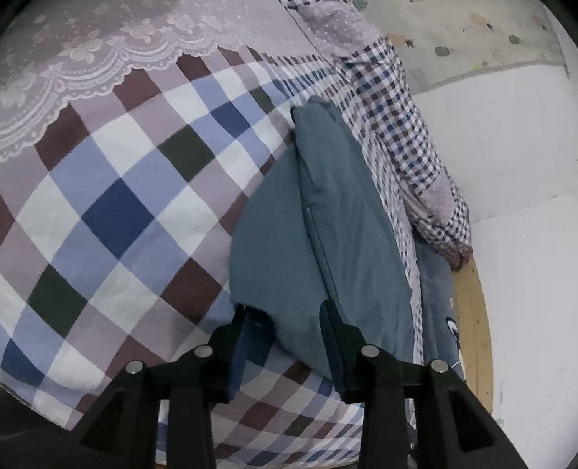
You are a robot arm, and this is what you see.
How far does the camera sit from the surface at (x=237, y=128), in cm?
About 13.9 centimeters
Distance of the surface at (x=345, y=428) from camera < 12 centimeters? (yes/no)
No
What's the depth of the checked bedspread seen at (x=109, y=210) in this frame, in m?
About 0.076 meters
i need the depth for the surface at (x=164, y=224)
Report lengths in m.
About 0.095 meters
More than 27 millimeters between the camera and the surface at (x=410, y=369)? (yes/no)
Yes
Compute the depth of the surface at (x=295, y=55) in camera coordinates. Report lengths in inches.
About 14.3 inches
